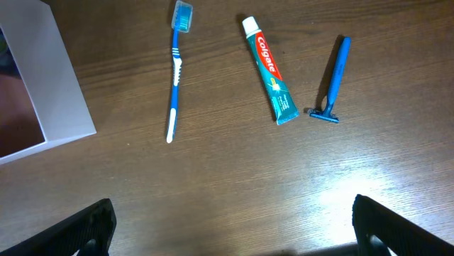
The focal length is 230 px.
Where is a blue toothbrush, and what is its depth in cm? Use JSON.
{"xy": [181, 18], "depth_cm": 30.8}
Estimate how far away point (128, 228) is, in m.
0.350
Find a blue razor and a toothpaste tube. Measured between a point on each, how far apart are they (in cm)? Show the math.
Blue razor: pixel (323, 114), depth: about 31.4 cm
Toothpaste tube: pixel (286, 112), depth: about 31.6 cm
Difference across the image: about 5.1 cm
Depth difference = 31.6 - 31.4 = 0.2 cm
Straight-line distance = sqrt(difference across the image^2 + depth difference^2) = sqrt(5.1^2 + 0.2^2) = 5.1 cm
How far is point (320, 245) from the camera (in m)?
0.342
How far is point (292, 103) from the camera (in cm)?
31.6
